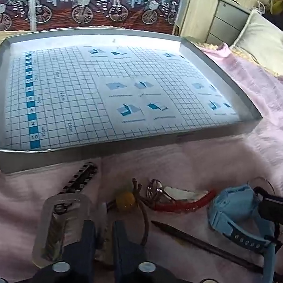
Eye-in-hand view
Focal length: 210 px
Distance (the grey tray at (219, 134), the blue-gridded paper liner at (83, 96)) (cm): 17
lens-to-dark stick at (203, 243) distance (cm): 15
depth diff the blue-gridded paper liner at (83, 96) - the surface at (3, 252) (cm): 14
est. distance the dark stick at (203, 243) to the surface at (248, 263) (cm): 5
